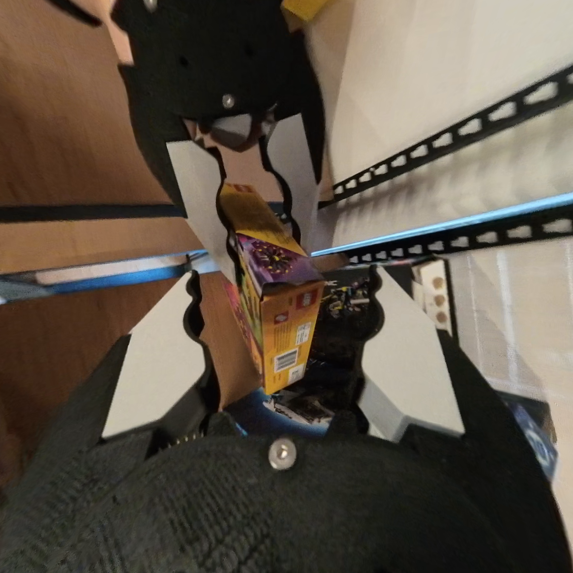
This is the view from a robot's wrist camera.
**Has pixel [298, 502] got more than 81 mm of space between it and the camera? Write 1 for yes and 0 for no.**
0

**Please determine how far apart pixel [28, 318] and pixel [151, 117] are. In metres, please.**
0.224 m

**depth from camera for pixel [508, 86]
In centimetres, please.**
27.5 cm

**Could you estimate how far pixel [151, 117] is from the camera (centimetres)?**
11.9 cm

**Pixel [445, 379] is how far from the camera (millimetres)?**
70 mm

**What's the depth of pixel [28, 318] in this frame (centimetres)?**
21.8 cm

